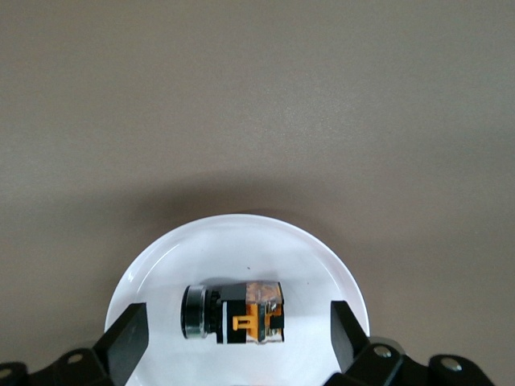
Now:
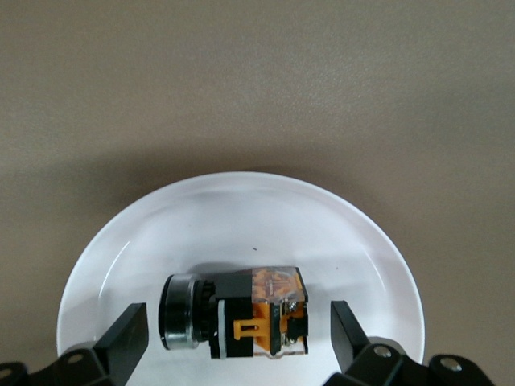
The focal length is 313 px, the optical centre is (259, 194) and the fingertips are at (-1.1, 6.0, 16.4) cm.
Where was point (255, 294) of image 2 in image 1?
[248, 298]
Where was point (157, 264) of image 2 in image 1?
[178, 278]
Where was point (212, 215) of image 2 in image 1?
[219, 243]
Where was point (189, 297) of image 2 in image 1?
[202, 301]
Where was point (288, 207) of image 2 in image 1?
[274, 239]
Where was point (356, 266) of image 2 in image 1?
[321, 282]
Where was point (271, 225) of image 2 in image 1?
[261, 251]
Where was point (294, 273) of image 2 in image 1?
[276, 285]
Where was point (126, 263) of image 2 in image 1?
[155, 277]
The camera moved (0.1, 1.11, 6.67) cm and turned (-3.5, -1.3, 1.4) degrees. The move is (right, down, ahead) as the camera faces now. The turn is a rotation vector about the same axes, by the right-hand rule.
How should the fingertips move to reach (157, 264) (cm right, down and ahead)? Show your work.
Same point in image 1: (178, 278)
Lens distortion: small
Without the rotation = (178, 278) rotated by (3.5, 1.3, -1.4) degrees = (188, 259)
Shift in x = 188 - 157 = 31 px
Pixels from centre = 188 - 259 = -71 px
Depth = (focal length * move right - pixels from centre * move ahead) / shift = (313 * 0.1 - (-71) * 6.67) / 31 = (31.3 - (-473.57)) / 31 = 504.87 / 31 = 16.3 cm
Right of the camera = (x - centre x) * depth / focal length = (157 - 259) * 16.3 / 313 = -5.3 cm
Down from the camera = (y - centre y) * depth / focal length = (264 - 194) * 16.3 / 313 = 3.6 cm
Offset = (right, down, depth) - fingertips = (-5.3, 3.6, 16.3) - (-1.1, 6.0, 16.4) = (-4.2, -2.4, -0.1) cm
Is that point where the fingertips would close? no
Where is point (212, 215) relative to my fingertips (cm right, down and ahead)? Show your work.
Same point in image 1: (219, 243)
Lens distortion: small
Without the rotation = (219, 243) rotated by (3.5, 1.3, -1.4) degrees = (227, 224)
Shift in x = 227 - 212 = 15 px
Pixels from centre = 227 - 259 = -32 px
Depth = (focal length * move right - pixels from centre * move ahead) / shift = (313 * 0.1 - (-32) * 6.67) / 15 = (31.3 - (-213.44)) / 15 = 244.74 / 15 = 16.3 cm
Right of the camera = (x - centre x) * depth / focal length = (212 - 259) * 16.3 / 313 = -2.4 cm
Down from the camera = (y - centre y) * depth / focal length = (215 - 194) * 16.3 / 313 = 1.1 cm
Offset = (right, down, depth) - fingertips = (-2.4, 1.1, 16.3) - (-1.1, 6.0, 16.4) = (-1.3, -4.9, -0.1) cm
Is that point where the fingertips would close? no
